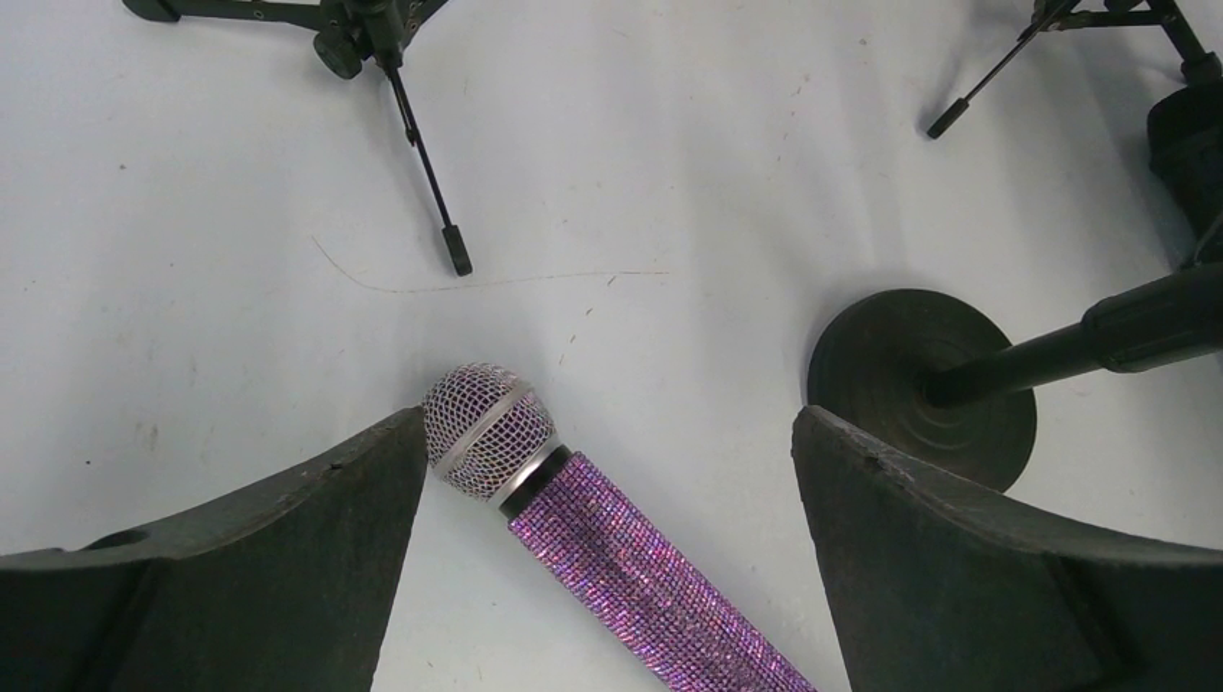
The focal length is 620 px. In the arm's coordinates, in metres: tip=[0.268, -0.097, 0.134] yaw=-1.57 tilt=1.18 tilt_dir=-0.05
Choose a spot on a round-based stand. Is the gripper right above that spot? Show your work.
Round-based stand: at (906, 335)
Where the gripper would land: (583, 467)
Error right in the image ≈ 0.152 m
Error up in the image ≈ 0.065 m
Image right, in the arm's axes = (cos(yaw), sin(yaw)) = (cos(-1.57), sin(-1.57)) = (0.001, -1.000)
Image up, in the arm's axes = (-sin(yaw), cos(yaw)) = (1.000, 0.001)
Move = error right * image right + error up * image up = 0.152 * (0.001, -1.000) + 0.065 * (1.000, 0.001) = (0.065, -0.152) m
New position = tip + move = (0.268, -0.097) + (0.065, -0.152) = (0.333, -0.249) m
Length of the move = sqrt(0.065^2 + (-0.152)^2) = 0.165 m
Lined up (within 0.02 m)? 0.165 >= 0.02, so no
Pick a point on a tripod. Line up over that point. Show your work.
Tripod: at (362, 29)
Where the gripper would land: (583, 467)
Error right in the image ≈ -0.102 m
Error up in the image ≈ 0.192 m
Image right, in the arm's axes = (cos(yaw), sin(yaw)) = (cos(-1.57), sin(-1.57)) = (0.001, -1.000)
Image up, in the arm's axes = (-sin(yaw), cos(yaw)) = (1.000, 0.001)
Move = error right * image right + error up * image up = -0.102 * (0.001, -1.000) + 0.192 * (1.000, 0.001) = (0.192, 0.102) m
New position = tip + move = (0.268, -0.097) + (0.192, 0.102) = (0.460, 0.005) m
Length of the move = sqrt(0.192^2 + 0.102^2) = 0.217 m
Lined up before the move (within 0.02 m)? 0.217 >= 0.02, so no
